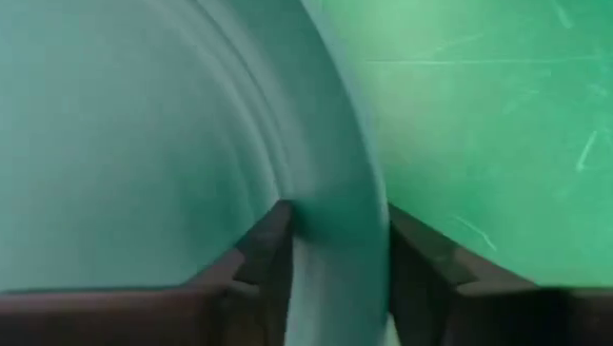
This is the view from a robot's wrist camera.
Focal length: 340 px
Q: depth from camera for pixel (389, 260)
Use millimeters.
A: Approx. 90 millimeters
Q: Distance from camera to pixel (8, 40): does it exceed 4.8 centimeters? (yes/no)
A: Yes
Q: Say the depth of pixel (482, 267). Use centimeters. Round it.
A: Approx. 7 centimeters
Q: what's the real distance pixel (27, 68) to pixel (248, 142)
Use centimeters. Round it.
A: Approx. 8 centimeters
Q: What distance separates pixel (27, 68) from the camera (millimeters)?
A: Approx. 106 millimeters
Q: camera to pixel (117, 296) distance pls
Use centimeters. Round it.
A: Approx. 4 centimeters
